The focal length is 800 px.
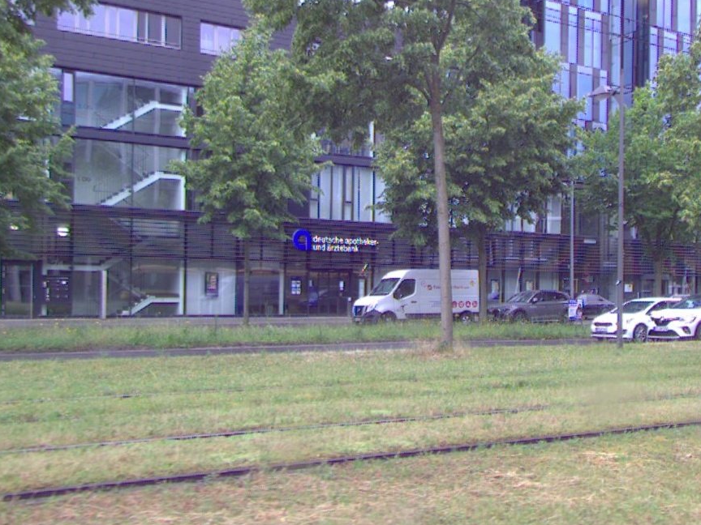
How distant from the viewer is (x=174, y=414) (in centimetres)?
804

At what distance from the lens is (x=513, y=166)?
30737mm

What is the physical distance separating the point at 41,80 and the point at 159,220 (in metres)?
17.3

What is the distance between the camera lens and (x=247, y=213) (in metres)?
24.3

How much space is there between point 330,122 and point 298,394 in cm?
1026

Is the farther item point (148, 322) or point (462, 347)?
point (148, 322)

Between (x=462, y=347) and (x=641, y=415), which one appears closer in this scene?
(x=641, y=415)

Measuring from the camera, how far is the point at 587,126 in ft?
117

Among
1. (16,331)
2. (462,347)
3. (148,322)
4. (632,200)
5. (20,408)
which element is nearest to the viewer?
(20,408)

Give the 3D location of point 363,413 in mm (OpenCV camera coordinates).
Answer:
(136, 1491, 8147)

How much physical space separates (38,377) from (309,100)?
6772 millimetres

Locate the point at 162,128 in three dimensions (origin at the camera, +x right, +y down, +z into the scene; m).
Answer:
(-8.94, -6.18, 38.99)

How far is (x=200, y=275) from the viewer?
39926 mm

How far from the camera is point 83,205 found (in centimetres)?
3729

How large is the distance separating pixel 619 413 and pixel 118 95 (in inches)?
1446

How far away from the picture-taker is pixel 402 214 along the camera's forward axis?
30.3m

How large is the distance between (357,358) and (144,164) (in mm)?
29968

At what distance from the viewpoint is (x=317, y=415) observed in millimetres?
8172

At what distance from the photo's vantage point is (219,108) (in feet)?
82.2

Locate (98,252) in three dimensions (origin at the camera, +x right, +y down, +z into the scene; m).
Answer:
(-11.56, -0.43, 37.53)

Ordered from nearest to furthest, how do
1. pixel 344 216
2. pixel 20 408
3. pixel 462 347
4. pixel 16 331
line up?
pixel 20 408 < pixel 462 347 < pixel 16 331 < pixel 344 216

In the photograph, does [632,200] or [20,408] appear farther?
[632,200]

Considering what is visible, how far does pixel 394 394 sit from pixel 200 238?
31.9 metres
